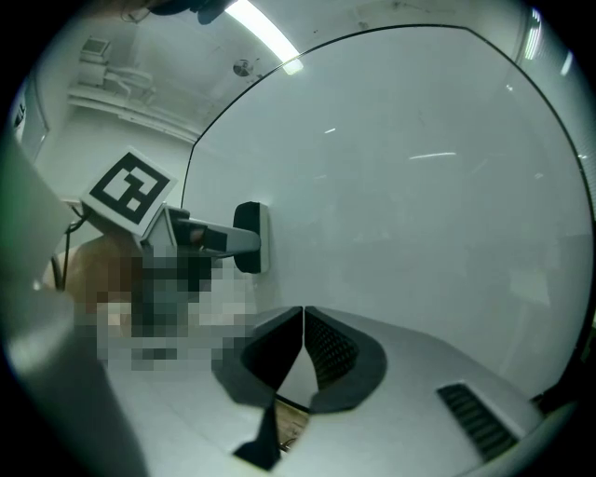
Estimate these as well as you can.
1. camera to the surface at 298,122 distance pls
Maybe 202 mm.
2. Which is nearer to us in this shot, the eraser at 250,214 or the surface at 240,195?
Should be the eraser at 250,214.
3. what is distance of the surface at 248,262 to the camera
It's 205 mm away.
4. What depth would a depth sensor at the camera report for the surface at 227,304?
270 mm.
